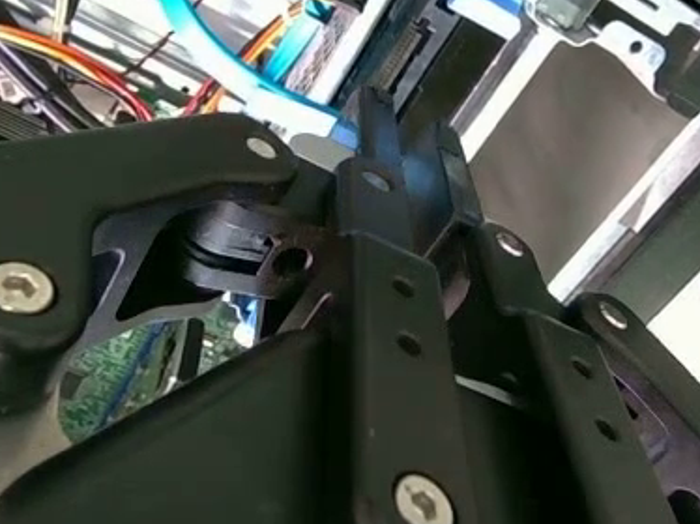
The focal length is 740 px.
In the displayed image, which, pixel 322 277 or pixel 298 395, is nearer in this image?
pixel 298 395

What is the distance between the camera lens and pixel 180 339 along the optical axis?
35.9 cm

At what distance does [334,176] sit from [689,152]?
102 millimetres

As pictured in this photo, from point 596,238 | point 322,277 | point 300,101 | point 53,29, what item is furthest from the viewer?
point 53,29

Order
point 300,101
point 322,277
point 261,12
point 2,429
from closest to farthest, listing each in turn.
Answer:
point 2,429, point 322,277, point 300,101, point 261,12

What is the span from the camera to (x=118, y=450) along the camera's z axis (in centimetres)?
6.7

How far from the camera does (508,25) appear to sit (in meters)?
0.161

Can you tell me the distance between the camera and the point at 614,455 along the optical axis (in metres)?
0.084

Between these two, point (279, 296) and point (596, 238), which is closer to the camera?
point (279, 296)

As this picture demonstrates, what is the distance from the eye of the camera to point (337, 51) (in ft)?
0.602

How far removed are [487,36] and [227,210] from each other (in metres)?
0.097

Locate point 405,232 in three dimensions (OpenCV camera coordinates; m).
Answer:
(0.008, -0.005, 0.112)

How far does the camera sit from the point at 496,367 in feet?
0.353

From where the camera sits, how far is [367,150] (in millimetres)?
132

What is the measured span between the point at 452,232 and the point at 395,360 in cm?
5.4

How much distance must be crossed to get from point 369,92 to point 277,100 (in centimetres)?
2.4

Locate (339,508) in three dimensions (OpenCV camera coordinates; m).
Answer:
(-0.001, 0.022, 0.067)

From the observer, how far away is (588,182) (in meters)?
0.232

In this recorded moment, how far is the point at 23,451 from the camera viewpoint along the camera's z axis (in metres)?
0.069

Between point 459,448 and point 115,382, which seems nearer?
point 459,448

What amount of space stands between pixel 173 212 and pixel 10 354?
0.111 feet

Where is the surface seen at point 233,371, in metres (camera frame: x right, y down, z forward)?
(-0.012, 0.012, 0.080)

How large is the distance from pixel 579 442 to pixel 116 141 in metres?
0.067
